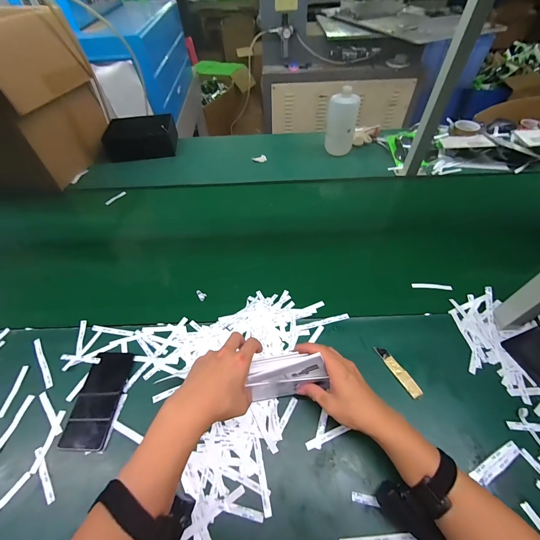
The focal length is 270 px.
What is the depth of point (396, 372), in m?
0.498
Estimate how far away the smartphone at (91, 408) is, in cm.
48.9
